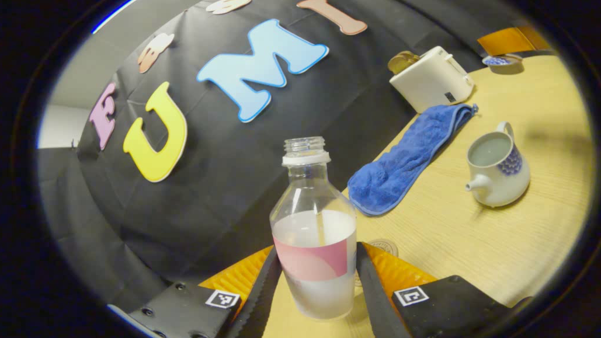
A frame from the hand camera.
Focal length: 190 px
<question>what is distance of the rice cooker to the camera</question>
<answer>I can't see the rice cooker here.</answer>
<question>Between the spot at column 242, row 108 and the blue towel at column 404, row 163, what's the distance?</question>
<answer>Just about 43.7 centimetres.</answer>
<question>Find the depth of the white toaster.</question>
<answer>The depth is 33.2 centimetres.</answer>
